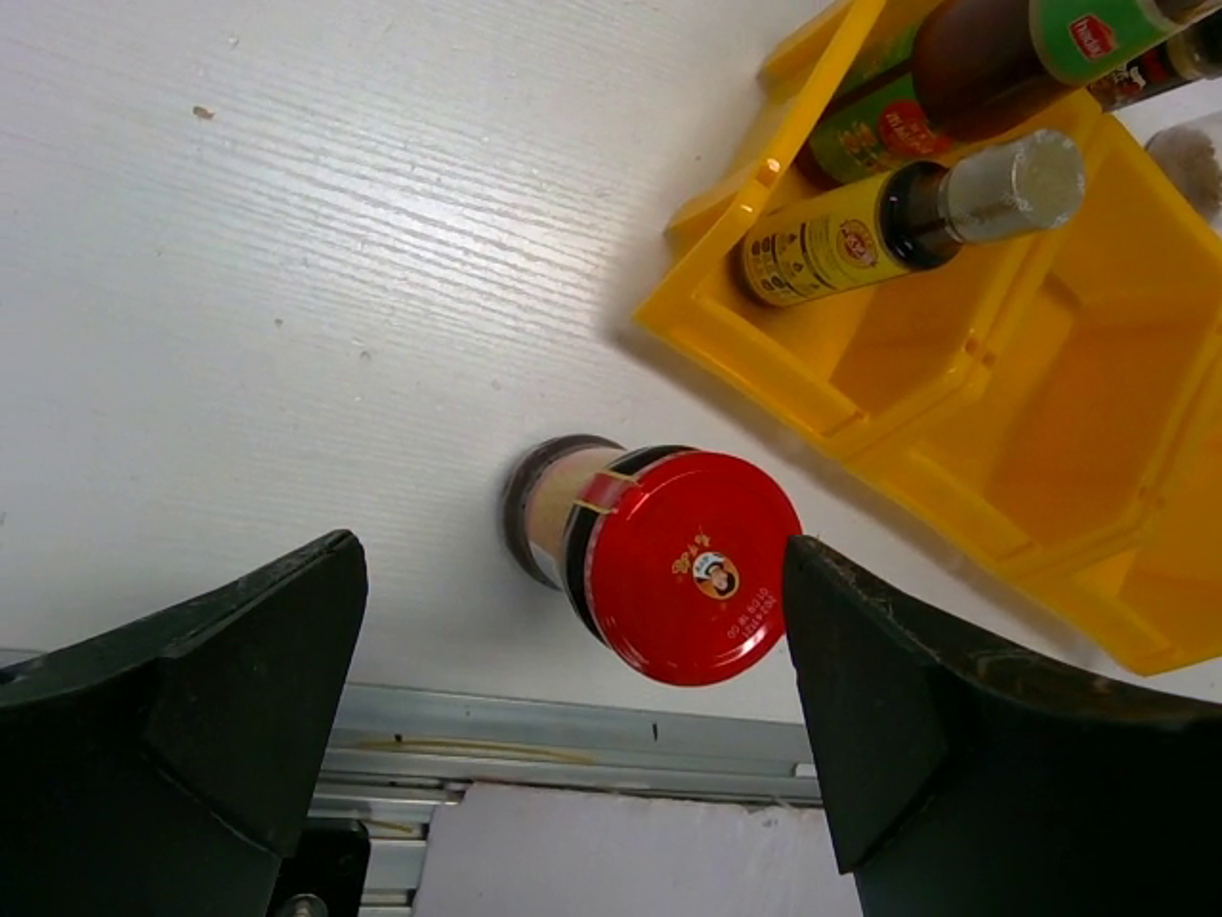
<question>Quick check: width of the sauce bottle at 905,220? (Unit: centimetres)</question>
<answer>I'd put it at 3.3 centimetres.</answer>
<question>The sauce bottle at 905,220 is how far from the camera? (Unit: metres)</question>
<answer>0.245 metres or so.</answer>
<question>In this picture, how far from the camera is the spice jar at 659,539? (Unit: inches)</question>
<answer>Approximately 7.9 inches.</answer>
